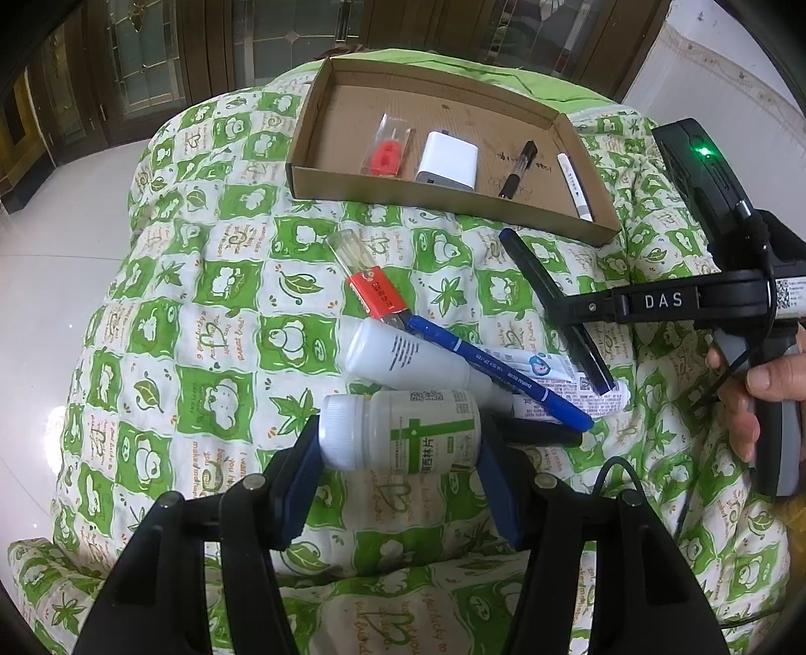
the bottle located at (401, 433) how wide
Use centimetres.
3.0 centimetres
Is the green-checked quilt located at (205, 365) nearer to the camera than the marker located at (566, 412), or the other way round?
the green-checked quilt
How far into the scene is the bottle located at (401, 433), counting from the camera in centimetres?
10.0 centimetres
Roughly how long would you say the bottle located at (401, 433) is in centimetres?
5.6 centimetres
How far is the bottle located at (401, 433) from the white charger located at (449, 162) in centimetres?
20.6 centimetres
